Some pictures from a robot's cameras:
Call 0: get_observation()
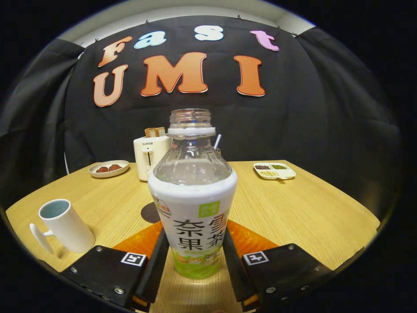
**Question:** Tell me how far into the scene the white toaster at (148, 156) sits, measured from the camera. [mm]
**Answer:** 400 millimetres

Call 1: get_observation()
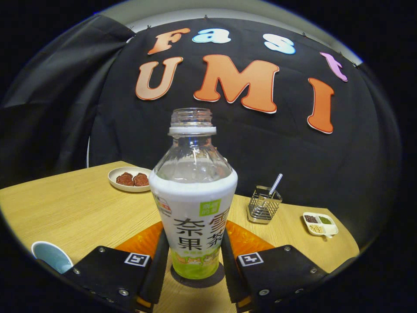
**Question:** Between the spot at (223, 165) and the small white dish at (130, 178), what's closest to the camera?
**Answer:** the spot at (223, 165)

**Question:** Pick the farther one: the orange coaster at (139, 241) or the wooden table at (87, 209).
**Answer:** the wooden table

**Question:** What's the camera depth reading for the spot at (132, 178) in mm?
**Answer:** 468 millimetres

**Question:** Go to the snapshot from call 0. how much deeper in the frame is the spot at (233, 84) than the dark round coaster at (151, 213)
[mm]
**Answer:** 324 millimetres

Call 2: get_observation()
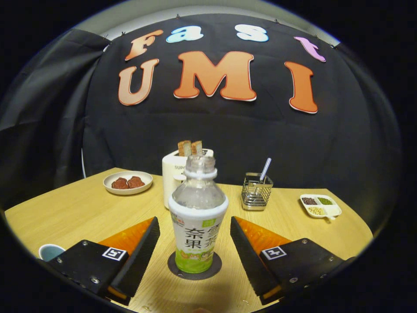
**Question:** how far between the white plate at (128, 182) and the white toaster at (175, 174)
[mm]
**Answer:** 279 millimetres

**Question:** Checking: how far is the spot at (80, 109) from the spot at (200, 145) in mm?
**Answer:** 962 millimetres

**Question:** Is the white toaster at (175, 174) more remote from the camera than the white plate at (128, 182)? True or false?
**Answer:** false

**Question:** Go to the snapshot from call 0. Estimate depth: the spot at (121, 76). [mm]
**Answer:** 568 millimetres

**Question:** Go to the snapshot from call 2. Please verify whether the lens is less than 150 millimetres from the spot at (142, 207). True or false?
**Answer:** false

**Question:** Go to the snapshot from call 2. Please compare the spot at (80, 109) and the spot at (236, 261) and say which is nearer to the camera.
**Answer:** the spot at (236, 261)

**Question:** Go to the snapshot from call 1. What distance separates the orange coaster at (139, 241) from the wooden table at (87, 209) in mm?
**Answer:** 296 millimetres

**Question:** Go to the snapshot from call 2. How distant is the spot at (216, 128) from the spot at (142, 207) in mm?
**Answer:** 399 millimetres

